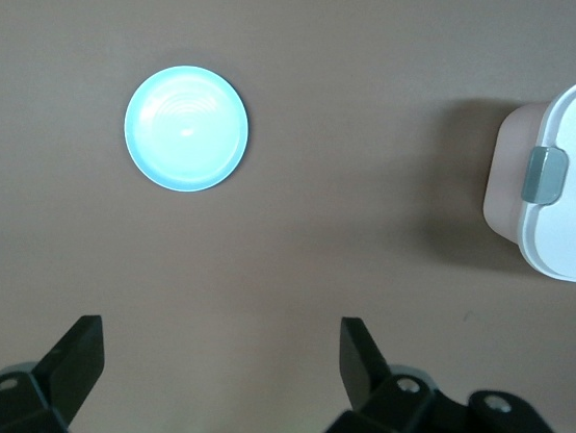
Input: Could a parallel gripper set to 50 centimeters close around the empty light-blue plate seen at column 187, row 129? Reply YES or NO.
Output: YES
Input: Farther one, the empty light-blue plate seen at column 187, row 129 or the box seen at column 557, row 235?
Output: The empty light-blue plate
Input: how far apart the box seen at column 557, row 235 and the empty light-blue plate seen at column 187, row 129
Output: 49.4 centimeters
